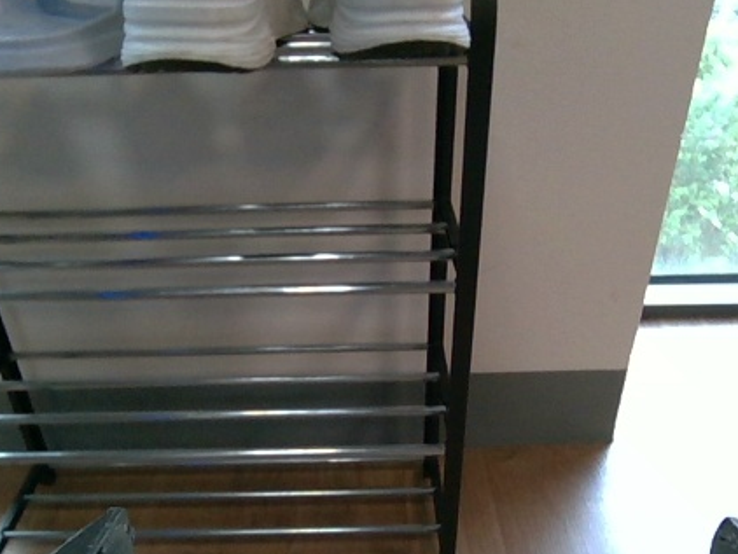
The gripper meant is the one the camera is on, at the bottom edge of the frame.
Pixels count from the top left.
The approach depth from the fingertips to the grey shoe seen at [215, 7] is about 36 cm.
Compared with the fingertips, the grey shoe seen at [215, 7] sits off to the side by 9 cm left.
